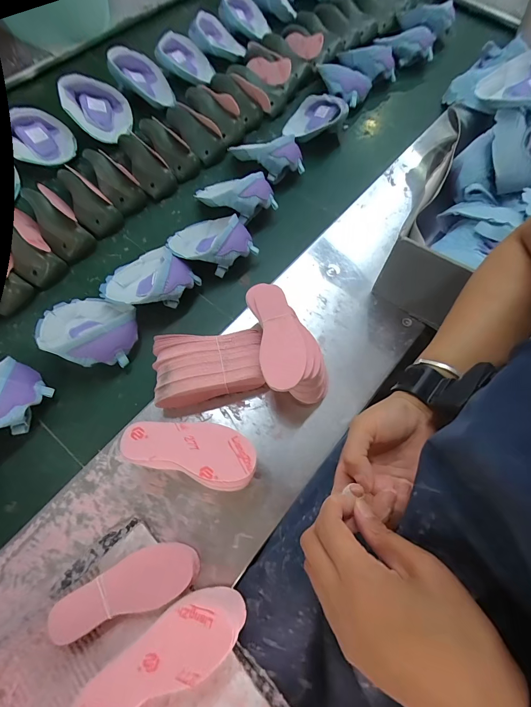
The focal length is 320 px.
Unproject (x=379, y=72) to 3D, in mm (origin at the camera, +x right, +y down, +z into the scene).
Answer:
(284, -698, 785)

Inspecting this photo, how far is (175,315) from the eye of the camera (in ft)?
1.789

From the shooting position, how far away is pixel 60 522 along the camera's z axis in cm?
40.0

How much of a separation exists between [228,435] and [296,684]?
34.6 centimetres

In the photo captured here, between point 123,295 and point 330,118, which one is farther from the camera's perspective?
point 330,118

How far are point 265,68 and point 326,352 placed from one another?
0.691m

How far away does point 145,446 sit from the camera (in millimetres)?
351

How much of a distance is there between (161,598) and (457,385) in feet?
1.254

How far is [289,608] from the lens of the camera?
0.367 m

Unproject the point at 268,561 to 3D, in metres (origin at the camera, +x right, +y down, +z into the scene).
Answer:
(0.004, 0.247, 0.375)

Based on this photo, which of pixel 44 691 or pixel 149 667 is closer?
pixel 149 667

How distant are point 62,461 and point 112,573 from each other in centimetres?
17.2

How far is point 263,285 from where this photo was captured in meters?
0.441

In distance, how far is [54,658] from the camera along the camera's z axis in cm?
34.4

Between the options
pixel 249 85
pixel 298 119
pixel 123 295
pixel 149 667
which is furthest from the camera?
pixel 298 119

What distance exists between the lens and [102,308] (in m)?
0.522

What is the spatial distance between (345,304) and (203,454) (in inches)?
13.06

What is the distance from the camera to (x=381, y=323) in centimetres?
51.5

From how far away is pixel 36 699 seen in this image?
0.331 meters

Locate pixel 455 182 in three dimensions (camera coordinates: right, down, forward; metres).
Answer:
(0.338, -0.305, 0.562)

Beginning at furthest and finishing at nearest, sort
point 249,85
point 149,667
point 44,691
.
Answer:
point 249,85 > point 44,691 > point 149,667

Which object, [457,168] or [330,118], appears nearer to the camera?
[457,168]

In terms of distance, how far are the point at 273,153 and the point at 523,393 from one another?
23.28 inches
